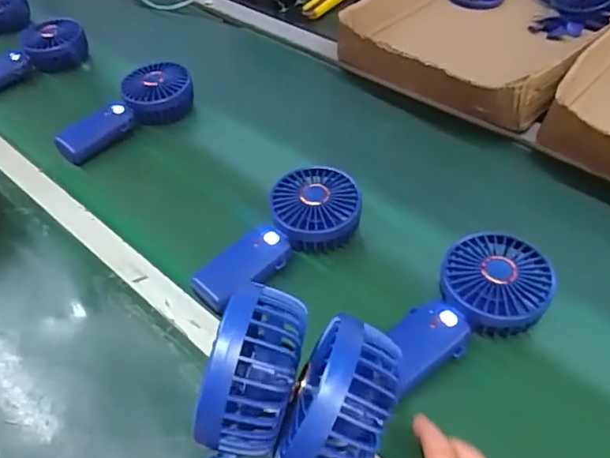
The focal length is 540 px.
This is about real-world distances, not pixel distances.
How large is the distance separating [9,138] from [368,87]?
0.46 m

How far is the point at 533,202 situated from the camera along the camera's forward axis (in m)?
0.57

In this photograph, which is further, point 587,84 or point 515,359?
point 587,84

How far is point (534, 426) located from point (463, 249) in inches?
5.83

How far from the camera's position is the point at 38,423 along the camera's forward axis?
397 millimetres

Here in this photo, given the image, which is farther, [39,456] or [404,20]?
[404,20]

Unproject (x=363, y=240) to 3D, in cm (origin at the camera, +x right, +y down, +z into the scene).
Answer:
(5.8, 1.2, 53.8)

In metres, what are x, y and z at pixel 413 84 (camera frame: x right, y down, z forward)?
(0.136, -0.181, 0.686)

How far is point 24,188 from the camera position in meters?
0.57

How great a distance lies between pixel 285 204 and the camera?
52.0cm

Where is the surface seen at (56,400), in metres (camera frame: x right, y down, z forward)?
(-0.194, 0.134, 0.408)

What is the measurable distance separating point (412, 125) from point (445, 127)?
4.0 centimetres

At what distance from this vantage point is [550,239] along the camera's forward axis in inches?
21.12

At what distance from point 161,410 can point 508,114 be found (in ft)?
1.57

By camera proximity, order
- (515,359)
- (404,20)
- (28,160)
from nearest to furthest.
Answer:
1. (515,359)
2. (28,160)
3. (404,20)

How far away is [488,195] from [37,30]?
24.90 inches

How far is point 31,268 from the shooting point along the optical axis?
502 millimetres

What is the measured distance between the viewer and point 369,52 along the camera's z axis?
699 millimetres

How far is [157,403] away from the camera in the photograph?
398 millimetres

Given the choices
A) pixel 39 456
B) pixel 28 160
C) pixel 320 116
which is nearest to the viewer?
pixel 39 456

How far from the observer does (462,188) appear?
23.39 inches

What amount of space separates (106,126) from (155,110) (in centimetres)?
6.0

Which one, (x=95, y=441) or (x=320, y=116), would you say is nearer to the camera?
(x=95, y=441)
